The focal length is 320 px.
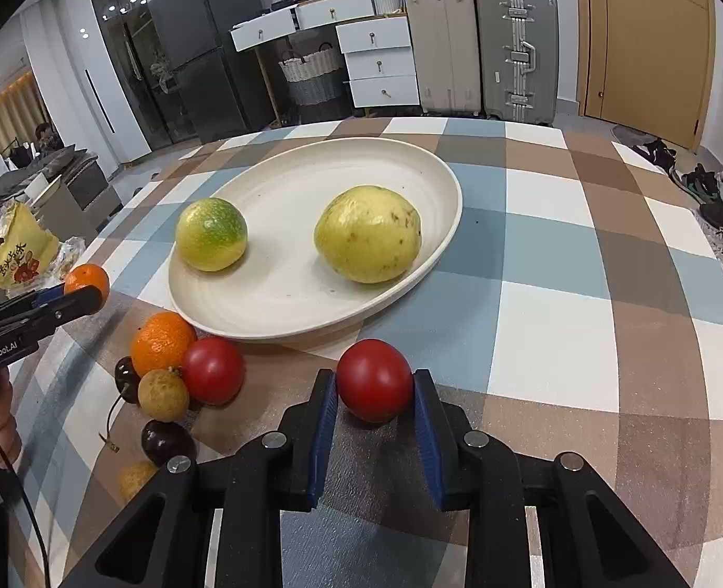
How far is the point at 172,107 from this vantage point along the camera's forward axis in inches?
82.02

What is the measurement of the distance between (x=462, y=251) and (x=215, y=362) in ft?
0.530

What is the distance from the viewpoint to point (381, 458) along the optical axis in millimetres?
130

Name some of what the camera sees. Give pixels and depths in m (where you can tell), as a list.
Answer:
- red tomato [375, 380]: 0.116 m
- yellow snack bag [19, 254]
- tan longan [163, 395]: 0.127 m
- white plate [274, 306]: 0.197 m
- green-yellow fruit [212, 234]: 0.200 m
- checked tablecloth [567, 306]: 0.158 m

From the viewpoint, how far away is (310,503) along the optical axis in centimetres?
6.2

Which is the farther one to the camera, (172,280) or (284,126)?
(284,126)

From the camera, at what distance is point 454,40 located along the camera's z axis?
1163 millimetres

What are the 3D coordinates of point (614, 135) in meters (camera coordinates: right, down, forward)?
(1.539, -0.995, 1.326)

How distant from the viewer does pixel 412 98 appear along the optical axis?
1531mm

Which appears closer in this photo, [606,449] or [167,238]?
[606,449]

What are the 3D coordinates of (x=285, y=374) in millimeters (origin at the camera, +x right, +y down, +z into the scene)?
(-42, 43, 168)

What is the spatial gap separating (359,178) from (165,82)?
2.840 m

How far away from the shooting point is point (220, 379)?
147mm

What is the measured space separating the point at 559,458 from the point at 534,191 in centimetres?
23.1

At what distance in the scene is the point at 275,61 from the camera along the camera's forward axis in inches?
66.54

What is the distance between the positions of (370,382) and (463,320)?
0.249 feet

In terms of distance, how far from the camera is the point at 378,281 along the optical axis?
0.180 m

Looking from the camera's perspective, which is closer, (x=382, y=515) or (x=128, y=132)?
(x=382, y=515)
